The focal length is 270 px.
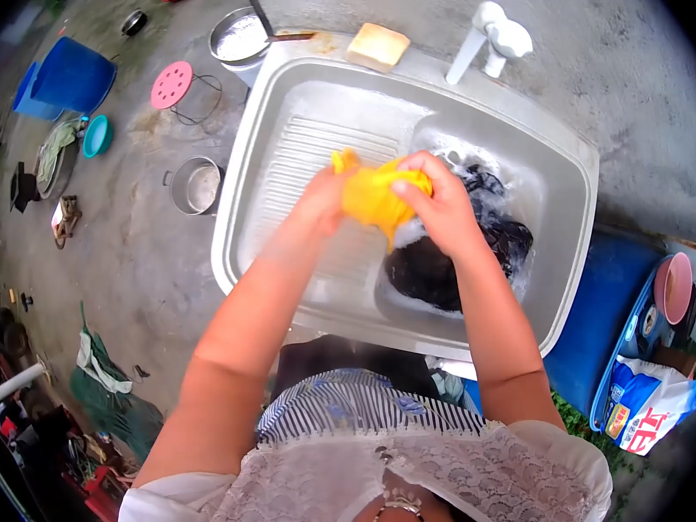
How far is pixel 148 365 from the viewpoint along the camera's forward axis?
4.949 ft

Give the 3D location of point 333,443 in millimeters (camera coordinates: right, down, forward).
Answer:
(-13, 177, 215)

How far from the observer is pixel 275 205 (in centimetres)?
50.3

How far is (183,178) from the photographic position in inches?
53.79

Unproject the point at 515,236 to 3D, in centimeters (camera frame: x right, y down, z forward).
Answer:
(45.6, -6.5, 62.2)

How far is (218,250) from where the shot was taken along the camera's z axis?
0.460 m

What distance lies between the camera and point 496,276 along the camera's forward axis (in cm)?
29.3

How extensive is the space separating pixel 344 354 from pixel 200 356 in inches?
21.66

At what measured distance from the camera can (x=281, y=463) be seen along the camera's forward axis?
181mm

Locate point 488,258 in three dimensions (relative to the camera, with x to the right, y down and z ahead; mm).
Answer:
(171, -3, 295)

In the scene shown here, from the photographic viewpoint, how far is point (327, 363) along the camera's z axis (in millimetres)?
770

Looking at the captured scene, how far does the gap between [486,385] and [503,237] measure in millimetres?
454

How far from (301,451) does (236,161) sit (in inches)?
17.97

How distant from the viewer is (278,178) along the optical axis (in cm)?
49.7

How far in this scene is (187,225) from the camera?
146.6cm
